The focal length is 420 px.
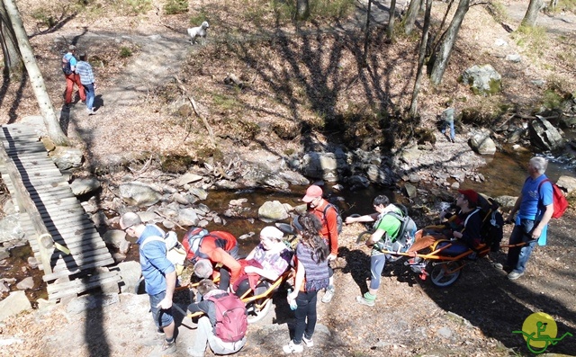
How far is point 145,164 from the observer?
1227 centimetres

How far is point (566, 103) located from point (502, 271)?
1560 cm

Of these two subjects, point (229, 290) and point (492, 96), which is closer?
point (229, 290)

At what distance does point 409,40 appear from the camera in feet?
70.0

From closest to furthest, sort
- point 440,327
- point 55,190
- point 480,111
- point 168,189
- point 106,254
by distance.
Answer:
point 440,327, point 106,254, point 55,190, point 168,189, point 480,111

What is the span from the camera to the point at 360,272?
7.48 m

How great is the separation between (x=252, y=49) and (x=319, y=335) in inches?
607

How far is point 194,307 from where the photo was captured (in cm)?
539

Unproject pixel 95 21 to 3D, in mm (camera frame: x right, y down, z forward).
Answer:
(-8905, -7299, 19344)

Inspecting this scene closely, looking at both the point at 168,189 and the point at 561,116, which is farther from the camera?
the point at 561,116

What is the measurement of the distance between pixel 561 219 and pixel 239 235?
7217 millimetres

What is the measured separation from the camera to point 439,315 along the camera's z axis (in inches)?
243

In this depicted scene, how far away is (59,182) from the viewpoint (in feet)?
33.1

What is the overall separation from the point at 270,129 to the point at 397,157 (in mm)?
4612

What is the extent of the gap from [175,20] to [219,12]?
7.63 ft

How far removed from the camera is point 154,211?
428 inches

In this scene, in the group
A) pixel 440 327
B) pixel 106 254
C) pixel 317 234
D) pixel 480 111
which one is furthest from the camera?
pixel 480 111

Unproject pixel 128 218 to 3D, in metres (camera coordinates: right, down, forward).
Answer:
(-1.71, 0.43, 4.48)

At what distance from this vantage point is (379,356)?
537 cm

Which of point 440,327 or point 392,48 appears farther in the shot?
point 392,48

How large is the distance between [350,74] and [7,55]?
13232mm

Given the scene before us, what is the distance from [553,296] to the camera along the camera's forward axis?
21.3ft

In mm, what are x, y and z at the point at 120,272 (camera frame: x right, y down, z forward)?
(-2988, 1682, 7430)
